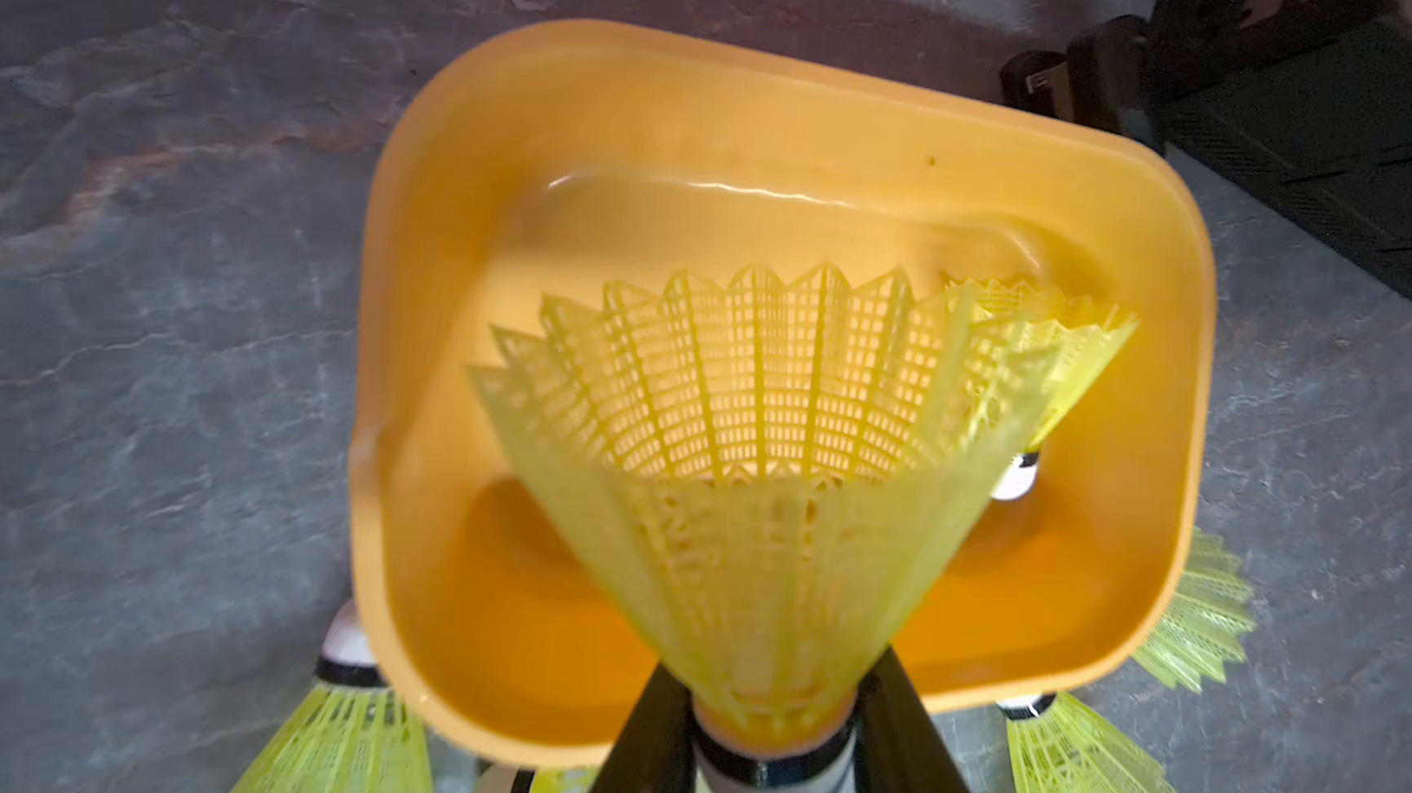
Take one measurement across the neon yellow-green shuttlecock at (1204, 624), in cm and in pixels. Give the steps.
Physical size ≈ 5.6 cm
Edge pixels: (1174, 686), (1238, 558)
Size in pixels = √((1238 - 1174)² + (686 - 558)²) = 143 px
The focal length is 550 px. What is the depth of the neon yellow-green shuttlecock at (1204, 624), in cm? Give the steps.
Distance from the camera = focal length × physical size / size in pixels = 550 × 5.6 / 143 = 21.5 cm
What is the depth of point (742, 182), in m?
0.193
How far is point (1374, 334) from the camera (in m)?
0.317
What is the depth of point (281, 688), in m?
0.169
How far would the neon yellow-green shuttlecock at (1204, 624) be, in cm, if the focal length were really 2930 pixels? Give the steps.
Distance from the camera = focal length × physical size / size in pixels = 2930 × 5.6 / 143 = 114.7 cm
